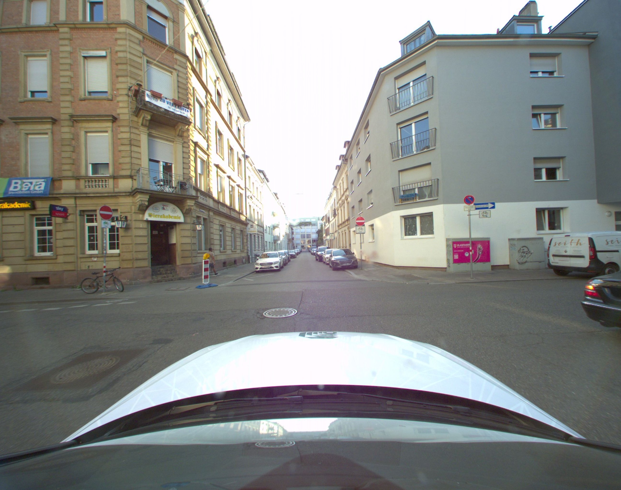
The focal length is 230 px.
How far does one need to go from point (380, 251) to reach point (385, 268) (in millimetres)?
2438

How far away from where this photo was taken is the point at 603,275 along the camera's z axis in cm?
372

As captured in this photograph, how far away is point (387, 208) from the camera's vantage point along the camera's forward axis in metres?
14.5

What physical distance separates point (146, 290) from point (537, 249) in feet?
60.3

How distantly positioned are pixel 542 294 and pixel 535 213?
26.9 feet

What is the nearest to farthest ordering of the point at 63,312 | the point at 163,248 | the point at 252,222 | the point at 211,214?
1. the point at 63,312
2. the point at 163,248
3. the point at 211,214
4. the point at 252,222

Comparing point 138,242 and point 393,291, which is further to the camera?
point 138,242

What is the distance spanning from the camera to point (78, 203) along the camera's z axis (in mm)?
11253

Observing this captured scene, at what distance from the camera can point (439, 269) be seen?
12078mm

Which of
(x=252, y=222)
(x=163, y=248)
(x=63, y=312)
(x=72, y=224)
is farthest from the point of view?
(x=252, y=222)

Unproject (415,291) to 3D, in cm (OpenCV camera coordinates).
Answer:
(321, 151, 743)

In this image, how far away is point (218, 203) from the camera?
17.9 metres

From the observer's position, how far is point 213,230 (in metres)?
16.3

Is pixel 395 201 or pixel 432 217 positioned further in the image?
pixel 395 201

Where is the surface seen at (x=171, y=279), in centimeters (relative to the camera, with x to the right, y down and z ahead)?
(-751, 187, 1220)

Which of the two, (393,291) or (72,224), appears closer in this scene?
(393,291)

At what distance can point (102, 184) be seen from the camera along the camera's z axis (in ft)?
36.9

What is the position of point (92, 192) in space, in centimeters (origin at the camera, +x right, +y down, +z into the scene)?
(-1071, -243, 1116)

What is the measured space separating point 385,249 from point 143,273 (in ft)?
44.7

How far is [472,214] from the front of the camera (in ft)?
39.1

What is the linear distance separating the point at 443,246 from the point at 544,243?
17.5ft

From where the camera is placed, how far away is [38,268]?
36.9 ft

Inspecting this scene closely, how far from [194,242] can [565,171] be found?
67.4 ft
